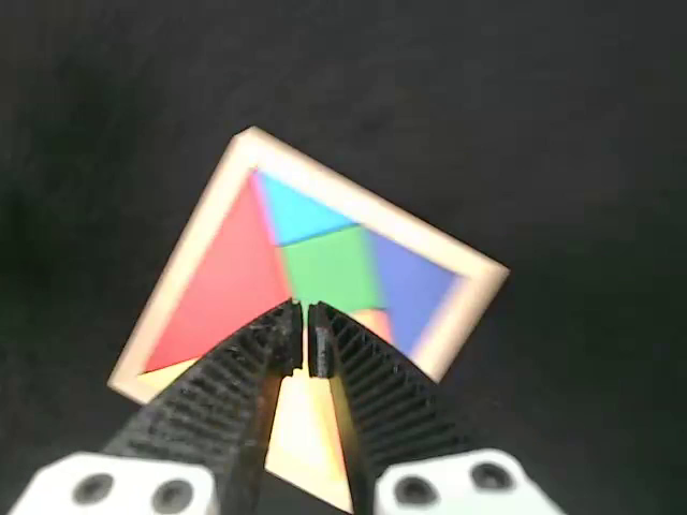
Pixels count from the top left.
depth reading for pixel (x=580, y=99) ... 207 millimetres
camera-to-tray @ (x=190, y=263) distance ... 211 millimetres
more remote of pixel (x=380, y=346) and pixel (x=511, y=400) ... pixel (x=511, y=400)
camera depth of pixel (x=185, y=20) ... 208 millimetres
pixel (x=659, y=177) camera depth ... 209 millimetres
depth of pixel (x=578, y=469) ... 216 millimetres
